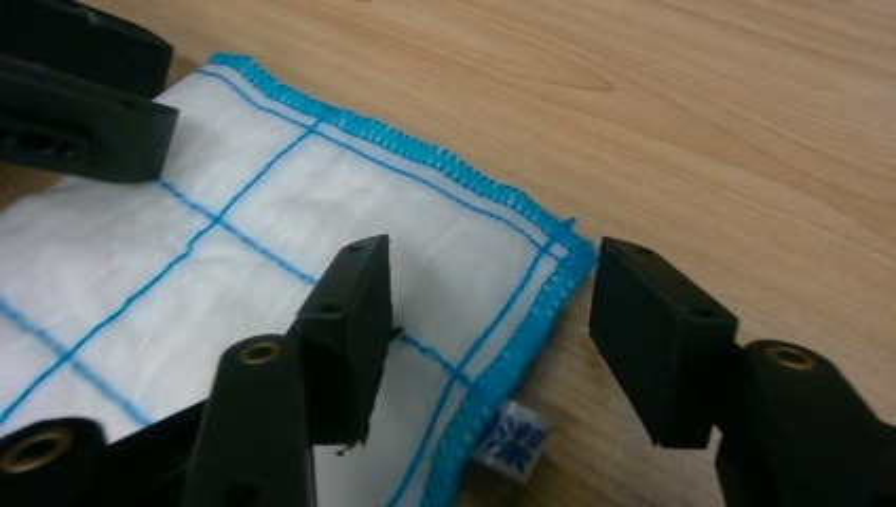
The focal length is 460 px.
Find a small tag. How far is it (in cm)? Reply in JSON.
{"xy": [512, 436], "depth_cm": 10.1}
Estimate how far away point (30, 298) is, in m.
0.12
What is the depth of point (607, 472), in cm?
9.8
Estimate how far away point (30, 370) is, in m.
0.11
